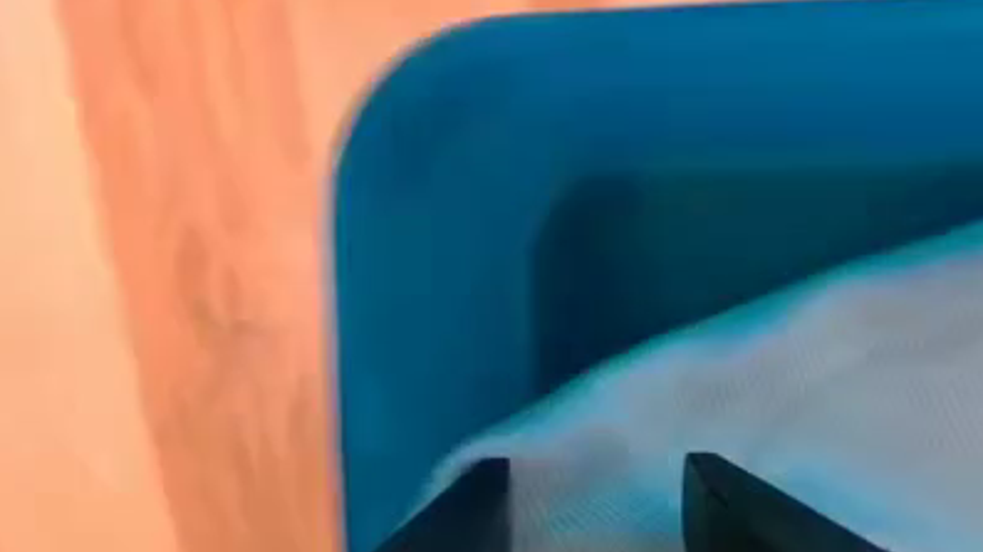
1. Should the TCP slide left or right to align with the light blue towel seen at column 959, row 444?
Right
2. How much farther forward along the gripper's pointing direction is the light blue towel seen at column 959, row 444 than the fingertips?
22 millimetres
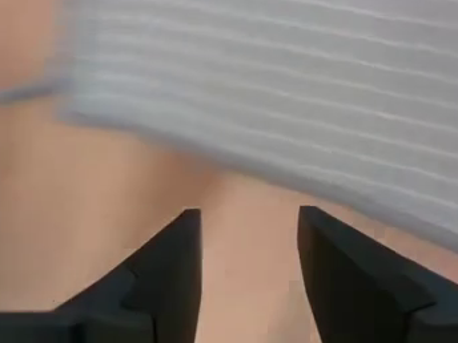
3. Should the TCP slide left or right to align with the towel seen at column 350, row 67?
Right
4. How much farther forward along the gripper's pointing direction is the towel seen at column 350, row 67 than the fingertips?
48 millimetres
